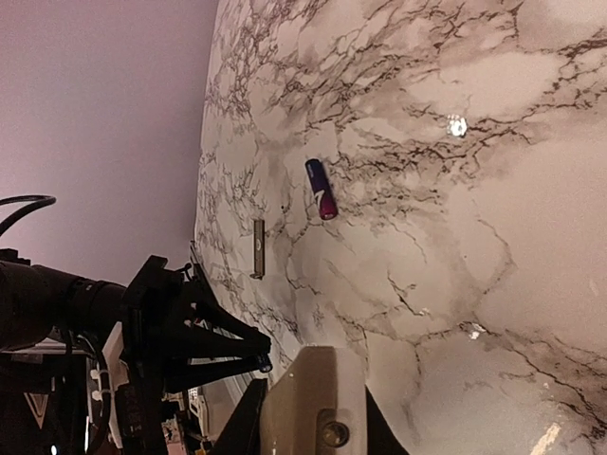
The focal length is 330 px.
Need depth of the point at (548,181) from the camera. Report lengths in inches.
3.3 in

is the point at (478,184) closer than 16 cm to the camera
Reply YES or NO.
YES

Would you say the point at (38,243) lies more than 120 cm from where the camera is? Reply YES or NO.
NO

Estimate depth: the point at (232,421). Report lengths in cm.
6.7 cm

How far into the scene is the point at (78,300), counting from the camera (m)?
0.195 m

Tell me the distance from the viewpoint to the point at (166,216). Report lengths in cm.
75.5 cm

